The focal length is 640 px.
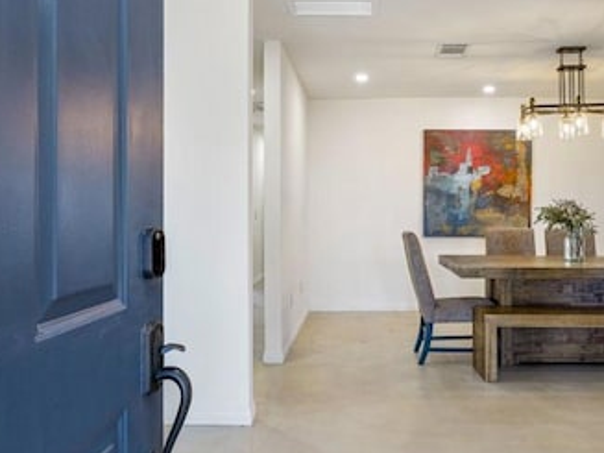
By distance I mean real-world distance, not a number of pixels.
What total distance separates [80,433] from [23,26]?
0.47 metres

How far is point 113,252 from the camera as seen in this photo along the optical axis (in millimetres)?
936

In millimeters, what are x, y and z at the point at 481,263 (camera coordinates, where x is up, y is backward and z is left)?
(-272, -4591, -1323)

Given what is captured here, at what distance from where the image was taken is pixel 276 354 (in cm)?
510

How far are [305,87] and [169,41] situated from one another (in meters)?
3.29

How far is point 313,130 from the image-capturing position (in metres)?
7.62

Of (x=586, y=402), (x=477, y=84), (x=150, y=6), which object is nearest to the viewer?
(x=150, y=6)

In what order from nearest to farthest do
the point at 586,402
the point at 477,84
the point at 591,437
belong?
the point at 591,437, the point at 586,402, the point at 477,84

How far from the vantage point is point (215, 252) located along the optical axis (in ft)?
12.2

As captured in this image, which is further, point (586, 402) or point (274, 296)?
point (274, 296)

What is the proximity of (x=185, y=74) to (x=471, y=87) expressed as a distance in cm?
390

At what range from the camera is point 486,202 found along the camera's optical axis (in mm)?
7253

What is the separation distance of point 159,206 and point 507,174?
6700 mm

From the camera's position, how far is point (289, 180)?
18.6 ft

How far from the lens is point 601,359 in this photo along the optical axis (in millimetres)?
4601

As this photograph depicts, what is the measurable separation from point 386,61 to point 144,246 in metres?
4.93

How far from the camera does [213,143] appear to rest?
371cm

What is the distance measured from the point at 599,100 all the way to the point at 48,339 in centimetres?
734

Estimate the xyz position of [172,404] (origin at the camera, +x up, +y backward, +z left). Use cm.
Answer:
(-100, -372, 71)

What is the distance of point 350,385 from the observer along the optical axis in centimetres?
437

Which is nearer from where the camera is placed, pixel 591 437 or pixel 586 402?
pixel 591 437

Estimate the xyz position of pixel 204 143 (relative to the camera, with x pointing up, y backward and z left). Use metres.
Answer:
(0.46, -3.72, 0.53)

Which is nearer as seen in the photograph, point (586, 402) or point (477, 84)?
point (586, 402)
